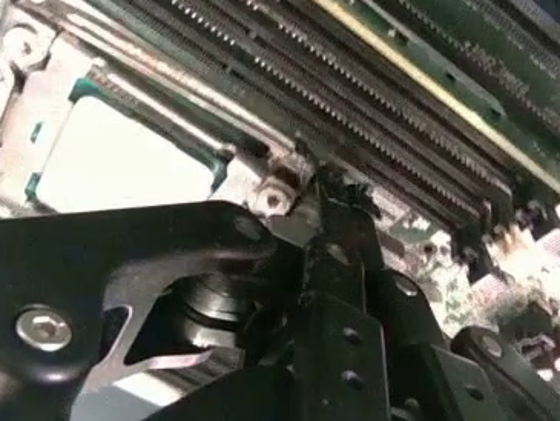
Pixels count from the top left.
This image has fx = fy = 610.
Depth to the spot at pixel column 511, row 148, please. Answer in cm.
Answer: 13.4
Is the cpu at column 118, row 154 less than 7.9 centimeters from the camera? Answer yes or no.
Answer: No
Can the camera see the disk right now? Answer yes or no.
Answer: No
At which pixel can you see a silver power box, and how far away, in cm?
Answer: Not visible
